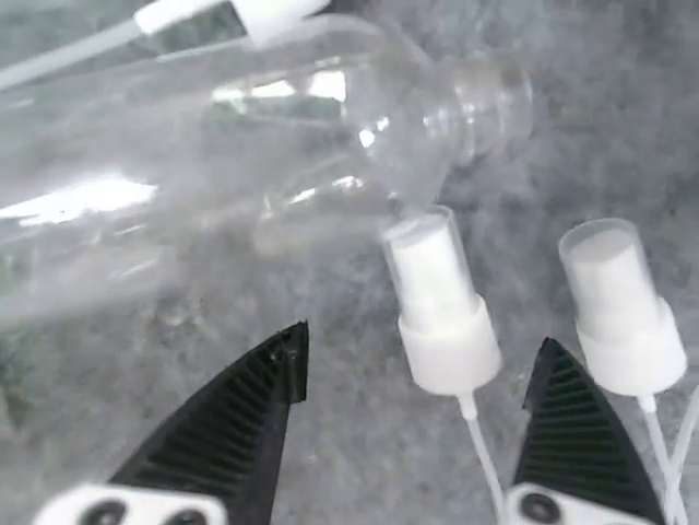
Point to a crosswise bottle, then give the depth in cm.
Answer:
(273, 141), 11.8 cm

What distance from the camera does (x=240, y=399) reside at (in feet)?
0.34

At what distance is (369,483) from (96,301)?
4.04 inches

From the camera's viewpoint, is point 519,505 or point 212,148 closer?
point 519,505

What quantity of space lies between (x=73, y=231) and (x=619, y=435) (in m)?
0.13

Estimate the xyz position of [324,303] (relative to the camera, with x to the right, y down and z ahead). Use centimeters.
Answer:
(-0.9, 1.1, 13.6)

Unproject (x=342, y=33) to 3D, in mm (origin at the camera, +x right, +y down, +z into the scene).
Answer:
(-4, -51, 110)

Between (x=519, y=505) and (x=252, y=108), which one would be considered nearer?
(x=519, y=505)

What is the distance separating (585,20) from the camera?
11.3 cm

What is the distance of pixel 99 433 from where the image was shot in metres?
0.15

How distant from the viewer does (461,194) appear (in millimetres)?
126

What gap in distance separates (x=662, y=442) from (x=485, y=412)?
6.6 centimetres

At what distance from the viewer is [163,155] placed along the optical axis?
11.7 cm

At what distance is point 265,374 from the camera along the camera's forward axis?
11.2 centimetres

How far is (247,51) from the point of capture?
110 millimetres

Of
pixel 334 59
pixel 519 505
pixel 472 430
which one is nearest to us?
pixel 519 505

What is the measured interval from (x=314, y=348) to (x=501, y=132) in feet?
0.25

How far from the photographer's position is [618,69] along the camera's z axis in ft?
0.39
